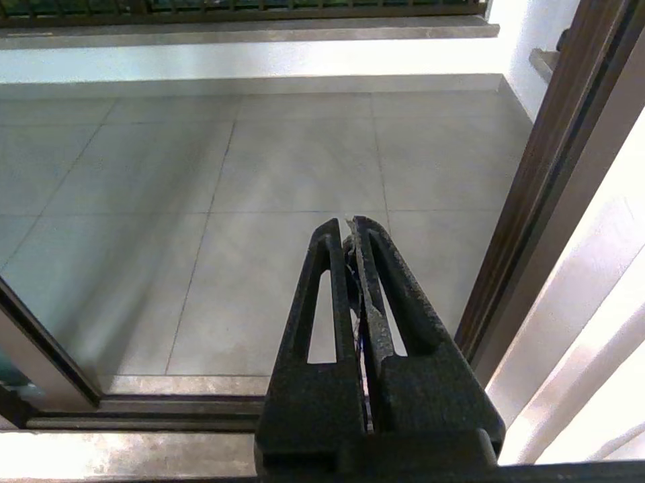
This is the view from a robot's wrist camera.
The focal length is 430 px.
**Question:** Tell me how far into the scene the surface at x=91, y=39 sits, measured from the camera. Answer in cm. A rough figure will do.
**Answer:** 185

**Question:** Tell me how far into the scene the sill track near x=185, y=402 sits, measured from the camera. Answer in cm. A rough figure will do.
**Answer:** 101

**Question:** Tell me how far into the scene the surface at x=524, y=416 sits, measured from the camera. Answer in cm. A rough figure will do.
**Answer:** 66

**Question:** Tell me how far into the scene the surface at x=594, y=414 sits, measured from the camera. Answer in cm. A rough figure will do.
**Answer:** 51

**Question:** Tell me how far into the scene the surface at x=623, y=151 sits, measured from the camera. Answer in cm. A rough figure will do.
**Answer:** 42

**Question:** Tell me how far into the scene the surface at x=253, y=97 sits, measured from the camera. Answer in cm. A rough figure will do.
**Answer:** 196

